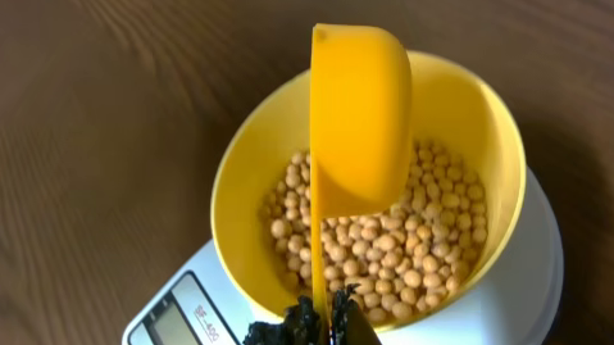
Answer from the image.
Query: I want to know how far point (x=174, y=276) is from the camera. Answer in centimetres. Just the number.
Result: 23.7
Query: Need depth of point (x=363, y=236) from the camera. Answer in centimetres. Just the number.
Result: 17.4
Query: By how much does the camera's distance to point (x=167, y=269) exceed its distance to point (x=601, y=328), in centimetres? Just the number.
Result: 9.4
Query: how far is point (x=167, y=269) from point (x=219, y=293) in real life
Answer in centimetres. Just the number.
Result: 6.5
